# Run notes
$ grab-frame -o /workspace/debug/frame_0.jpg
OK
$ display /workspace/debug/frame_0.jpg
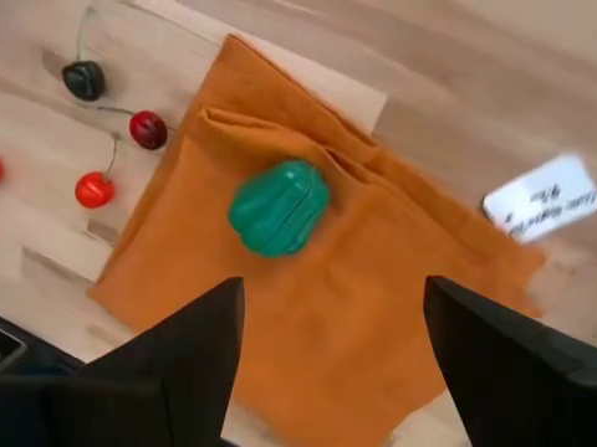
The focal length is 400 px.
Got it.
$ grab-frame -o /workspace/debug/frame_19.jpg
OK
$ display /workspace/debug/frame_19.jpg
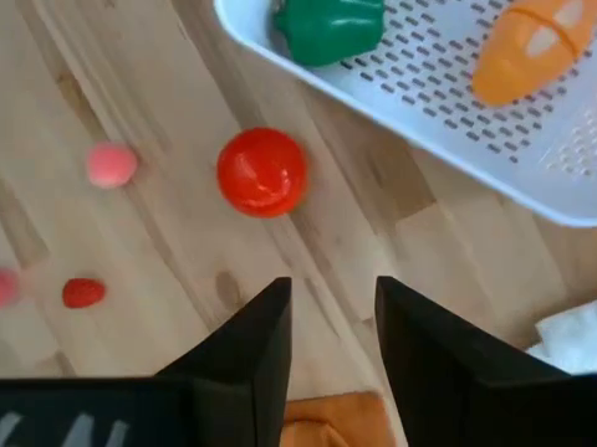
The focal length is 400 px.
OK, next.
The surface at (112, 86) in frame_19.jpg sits 27.6 centimetres from the camera.
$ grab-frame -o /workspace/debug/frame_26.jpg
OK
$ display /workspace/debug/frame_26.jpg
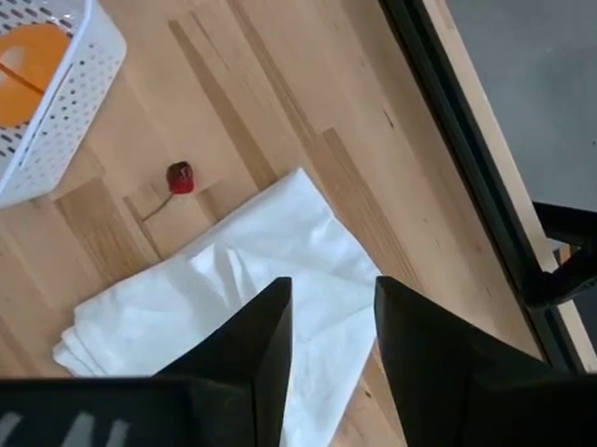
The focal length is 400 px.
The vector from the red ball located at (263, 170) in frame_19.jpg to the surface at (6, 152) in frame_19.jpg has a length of 21.3 centimetres.
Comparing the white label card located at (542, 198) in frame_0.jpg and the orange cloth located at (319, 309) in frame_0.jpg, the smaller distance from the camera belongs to the white label card.
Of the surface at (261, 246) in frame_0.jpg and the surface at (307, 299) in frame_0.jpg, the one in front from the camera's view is the surface at (261, 246) in frame_0.jpg.
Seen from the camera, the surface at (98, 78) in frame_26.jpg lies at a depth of 24.9 centimetres.
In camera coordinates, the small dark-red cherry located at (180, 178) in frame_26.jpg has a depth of 27.7 centimetres.
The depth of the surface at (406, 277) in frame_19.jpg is 26.0 centimetres.
